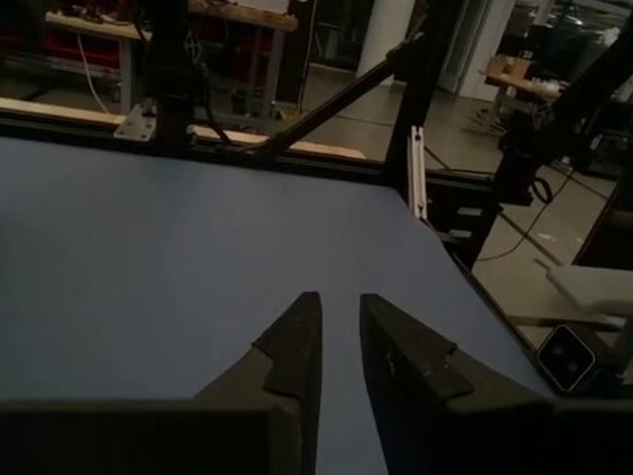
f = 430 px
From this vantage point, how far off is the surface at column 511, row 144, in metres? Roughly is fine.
The depth is 0.75m.

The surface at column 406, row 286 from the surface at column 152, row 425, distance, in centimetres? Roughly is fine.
44cm

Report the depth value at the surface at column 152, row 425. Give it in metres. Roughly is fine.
Approximately 0.03m.

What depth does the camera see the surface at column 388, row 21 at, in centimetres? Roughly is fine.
Looks like 465cm.

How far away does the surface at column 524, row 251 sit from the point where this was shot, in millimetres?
The surface at column 524, row 251 sits about 2533mm away.

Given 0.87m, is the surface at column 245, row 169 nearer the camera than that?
yes

